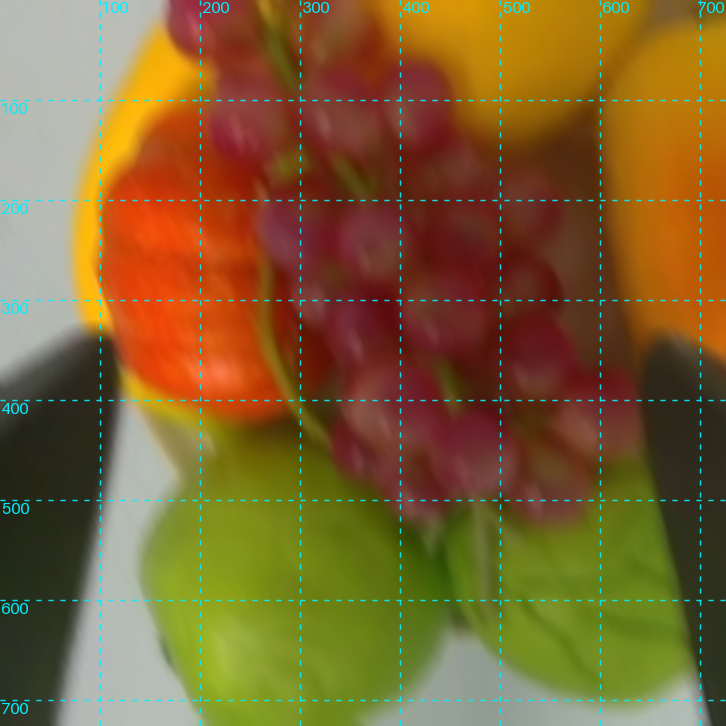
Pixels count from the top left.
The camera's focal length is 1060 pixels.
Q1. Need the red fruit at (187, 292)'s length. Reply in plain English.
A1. 73 mm.

